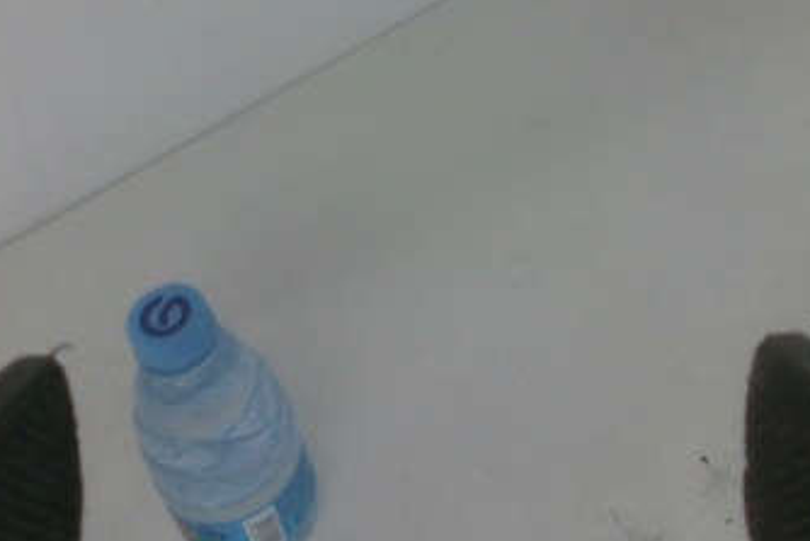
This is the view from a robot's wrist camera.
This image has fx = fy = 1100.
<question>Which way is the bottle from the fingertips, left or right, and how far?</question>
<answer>left by 6.4 centimetres</answer>
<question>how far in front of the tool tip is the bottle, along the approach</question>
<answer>26.2 centimetres</answer>
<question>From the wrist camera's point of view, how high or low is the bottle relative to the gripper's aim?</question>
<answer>down by 20.8 centimetres</answer>
